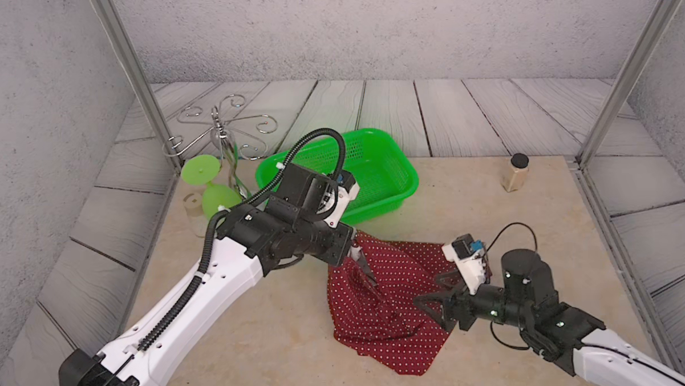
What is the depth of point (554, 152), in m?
1.267
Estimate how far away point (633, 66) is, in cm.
101.7
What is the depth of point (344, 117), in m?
1.171
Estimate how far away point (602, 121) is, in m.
1.150
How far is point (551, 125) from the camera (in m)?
1.187
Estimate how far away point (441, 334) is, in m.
0.898
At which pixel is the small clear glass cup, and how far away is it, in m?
(193, 206), 0.999 m
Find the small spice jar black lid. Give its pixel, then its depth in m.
(513, 181), 1.124 m
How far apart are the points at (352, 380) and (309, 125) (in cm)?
66.3
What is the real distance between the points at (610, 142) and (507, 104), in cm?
31.4
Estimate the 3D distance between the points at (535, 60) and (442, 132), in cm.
29.7
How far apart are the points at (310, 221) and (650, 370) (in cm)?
46.7
